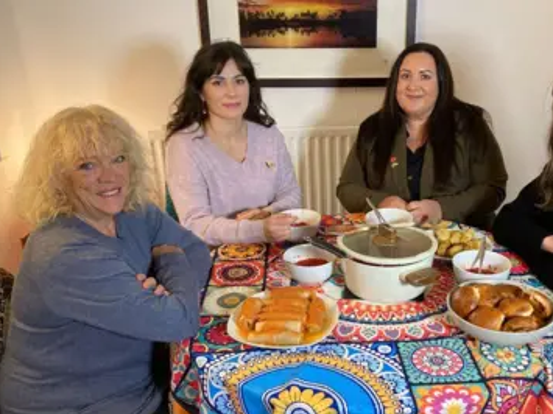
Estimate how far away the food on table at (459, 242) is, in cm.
132.1
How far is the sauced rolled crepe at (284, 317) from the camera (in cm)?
99.4
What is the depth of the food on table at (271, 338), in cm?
95.9
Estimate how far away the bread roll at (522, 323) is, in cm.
96.7
